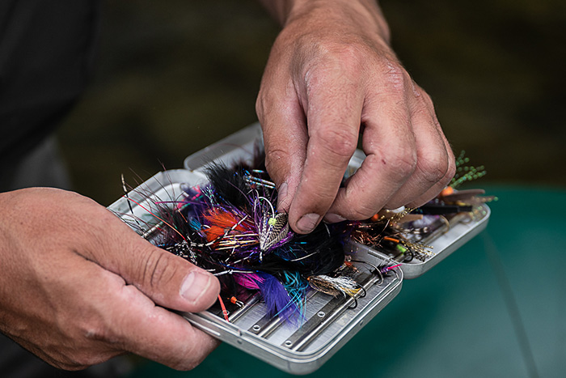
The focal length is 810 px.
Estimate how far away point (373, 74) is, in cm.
42.6
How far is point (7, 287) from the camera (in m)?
0.404
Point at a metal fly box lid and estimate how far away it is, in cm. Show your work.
Pixel: (319, 305)
Edges: (122, 198), (378, 312)
Size in pixels = sqrt((378 - 122)^2 + (312 - 198)^2) = 280 px
Physical size: about 13.8 cm
Depth = focal length * physical size / size in pixels = 810 * 13.8 / 280 = 39.9 cm
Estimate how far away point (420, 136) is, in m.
0.423
